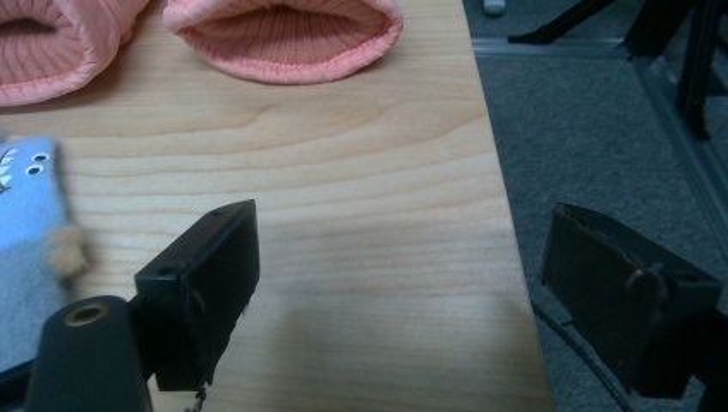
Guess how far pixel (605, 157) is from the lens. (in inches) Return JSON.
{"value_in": 36.0}
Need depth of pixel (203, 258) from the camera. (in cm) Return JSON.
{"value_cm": 6.9}
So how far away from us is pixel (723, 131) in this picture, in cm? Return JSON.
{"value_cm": 93.9}
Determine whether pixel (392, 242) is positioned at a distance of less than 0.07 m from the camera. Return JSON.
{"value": false}
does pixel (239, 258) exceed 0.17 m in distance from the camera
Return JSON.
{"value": false}
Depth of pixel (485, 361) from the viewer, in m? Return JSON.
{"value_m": 0.102}
